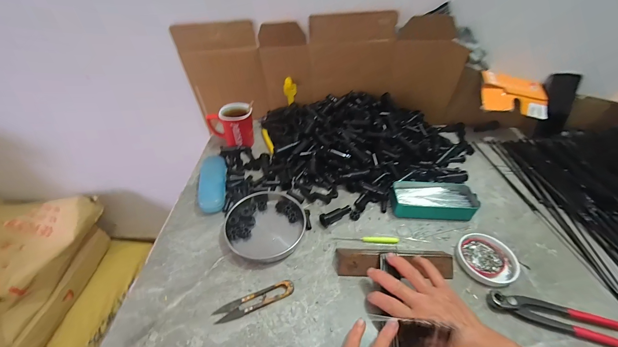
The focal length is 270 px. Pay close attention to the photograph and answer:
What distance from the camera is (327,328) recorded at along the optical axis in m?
0.371

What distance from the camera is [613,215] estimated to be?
1.640 feet

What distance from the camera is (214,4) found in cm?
116.3

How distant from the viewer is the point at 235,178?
0.587 m

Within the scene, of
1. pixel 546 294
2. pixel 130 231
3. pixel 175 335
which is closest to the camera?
pixel 175 335

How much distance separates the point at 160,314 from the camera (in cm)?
38.0

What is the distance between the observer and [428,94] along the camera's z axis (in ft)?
2.357

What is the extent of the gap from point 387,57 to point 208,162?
49.0 centimetres

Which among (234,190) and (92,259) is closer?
(234,190)

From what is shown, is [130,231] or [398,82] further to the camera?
[130,231]

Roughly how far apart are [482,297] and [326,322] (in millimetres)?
243

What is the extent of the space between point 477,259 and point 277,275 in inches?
13.21

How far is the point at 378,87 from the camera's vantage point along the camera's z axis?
726mm

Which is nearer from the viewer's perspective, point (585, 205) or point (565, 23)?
point (585, 205)

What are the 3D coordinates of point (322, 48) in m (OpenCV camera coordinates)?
(0.032, -0.307, 0.651)

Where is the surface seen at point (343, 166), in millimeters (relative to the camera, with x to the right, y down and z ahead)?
(76, -15, 586)

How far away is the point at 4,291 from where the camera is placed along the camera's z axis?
0.795 metres

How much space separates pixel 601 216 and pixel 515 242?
0.188 m

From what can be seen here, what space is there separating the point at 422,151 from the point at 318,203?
0.926 feet

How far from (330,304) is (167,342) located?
0.227 m

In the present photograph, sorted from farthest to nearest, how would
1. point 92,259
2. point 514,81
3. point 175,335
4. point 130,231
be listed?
point 130,231 > point 92,259 > point 514,81 > point 175,335

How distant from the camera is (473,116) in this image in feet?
2.461

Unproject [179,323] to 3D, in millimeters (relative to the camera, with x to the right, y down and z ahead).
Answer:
(-181, 210, 374)
